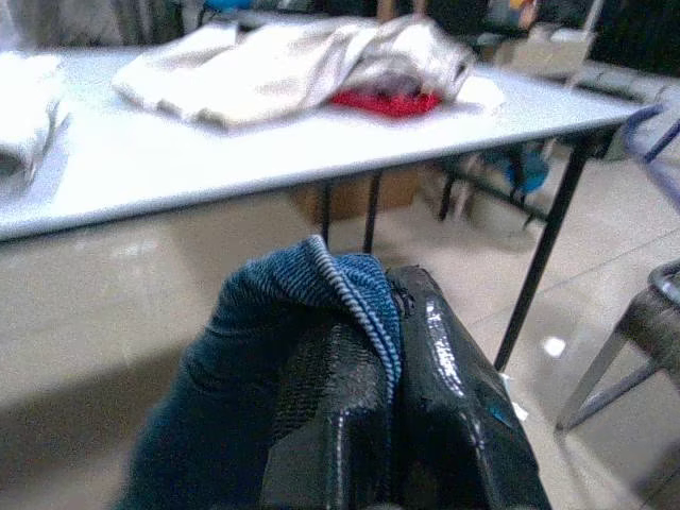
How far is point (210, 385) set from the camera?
0.334 feet

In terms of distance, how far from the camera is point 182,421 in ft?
0.358

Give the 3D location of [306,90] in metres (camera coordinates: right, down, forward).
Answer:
(-0.048, -0.211, 0.552)

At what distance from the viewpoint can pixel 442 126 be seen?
0.538 meters

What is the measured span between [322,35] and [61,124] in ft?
1.094

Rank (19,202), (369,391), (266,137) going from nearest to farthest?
(369,391) < (19,202) < (266,137)

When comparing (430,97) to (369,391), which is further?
(430,97)

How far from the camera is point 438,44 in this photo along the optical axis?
0.572 m

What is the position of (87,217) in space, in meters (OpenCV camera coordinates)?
(-0.196, -0.030, 0.330)

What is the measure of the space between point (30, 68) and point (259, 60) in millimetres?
347

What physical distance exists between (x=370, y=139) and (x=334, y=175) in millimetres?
89

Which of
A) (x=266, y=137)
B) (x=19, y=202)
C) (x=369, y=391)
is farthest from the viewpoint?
(x=266, y=137)

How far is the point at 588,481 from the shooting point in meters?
0.906

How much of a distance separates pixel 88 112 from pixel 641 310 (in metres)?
0.951

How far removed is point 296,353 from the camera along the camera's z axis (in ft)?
0.237

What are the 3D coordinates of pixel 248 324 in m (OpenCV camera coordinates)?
(-0.020, 0.014, 0.088)

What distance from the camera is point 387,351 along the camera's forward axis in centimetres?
6.6

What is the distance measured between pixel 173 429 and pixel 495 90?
659mm

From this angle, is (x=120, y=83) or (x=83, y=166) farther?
(x=120, y=83)

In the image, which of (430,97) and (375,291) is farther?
(430,97)

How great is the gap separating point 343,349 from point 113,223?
33.0 cm

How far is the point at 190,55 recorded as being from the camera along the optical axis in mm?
581

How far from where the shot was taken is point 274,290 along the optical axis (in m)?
0.081
